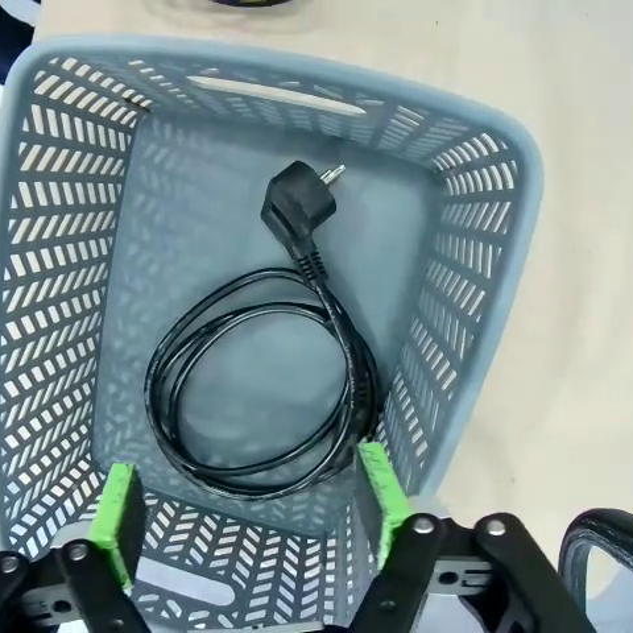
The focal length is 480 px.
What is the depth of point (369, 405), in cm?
29.7
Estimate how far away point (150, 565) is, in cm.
28.7
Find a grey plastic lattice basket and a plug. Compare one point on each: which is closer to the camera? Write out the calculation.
Grey plastic lattice basket: pixel (137, 158), depth: about 29.3 cm
Plug: pixel (298, 205), depth: about 25.0 cm
Comparison: 25.0 < 29.3
Closer to the camera: plug
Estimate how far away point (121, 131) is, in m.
0.272
